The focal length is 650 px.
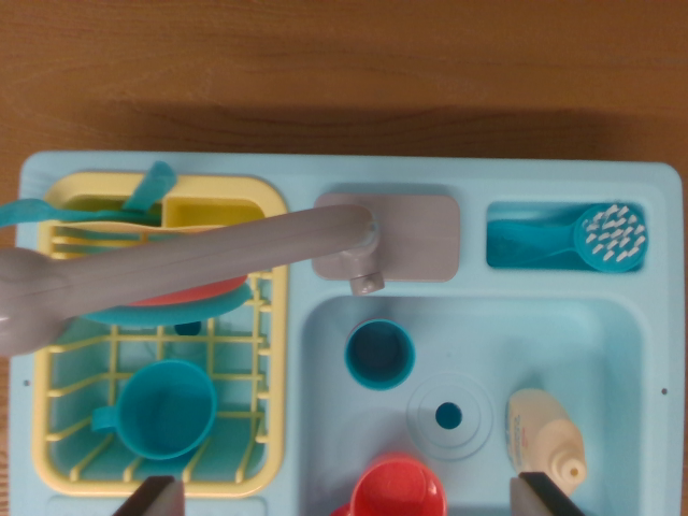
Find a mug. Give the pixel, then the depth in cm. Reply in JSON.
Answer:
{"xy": [160, 411], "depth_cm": 43.5}

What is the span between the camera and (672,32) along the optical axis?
0.49 metres

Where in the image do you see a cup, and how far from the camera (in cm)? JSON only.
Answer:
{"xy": [381, 355], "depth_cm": 43.1}

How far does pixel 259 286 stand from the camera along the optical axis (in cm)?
42.2

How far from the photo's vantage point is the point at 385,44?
487 millimetres

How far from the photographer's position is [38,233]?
385 mm

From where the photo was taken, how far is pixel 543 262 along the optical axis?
40.5 cm

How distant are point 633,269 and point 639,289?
0.48 inches

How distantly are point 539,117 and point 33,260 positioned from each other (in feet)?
1.28

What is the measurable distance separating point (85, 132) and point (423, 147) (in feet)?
0.82

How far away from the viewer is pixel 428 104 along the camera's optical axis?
488 mm

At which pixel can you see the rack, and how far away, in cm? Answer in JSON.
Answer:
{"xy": [269, 355], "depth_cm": 37.6}

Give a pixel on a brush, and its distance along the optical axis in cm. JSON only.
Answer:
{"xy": [602, 238], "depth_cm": 37.5}

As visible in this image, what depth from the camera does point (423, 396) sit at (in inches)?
17.51

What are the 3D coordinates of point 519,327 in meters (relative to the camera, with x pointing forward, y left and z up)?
(0.445, -0.116, -0.042)

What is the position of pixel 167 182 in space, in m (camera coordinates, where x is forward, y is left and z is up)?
(0.351, 0.097, 0.044)

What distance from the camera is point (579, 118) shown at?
48.8cm

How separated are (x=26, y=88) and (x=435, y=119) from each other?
0.30 meters

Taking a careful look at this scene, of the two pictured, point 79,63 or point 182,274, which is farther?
point 79,63

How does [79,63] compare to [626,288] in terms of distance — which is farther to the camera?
[79,63]

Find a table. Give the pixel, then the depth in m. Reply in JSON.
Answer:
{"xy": [344, 65], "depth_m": 0.487}

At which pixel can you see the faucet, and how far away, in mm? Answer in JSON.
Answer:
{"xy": [194, 264], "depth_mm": 214}

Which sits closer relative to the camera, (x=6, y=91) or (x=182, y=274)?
(x=182, y=274)
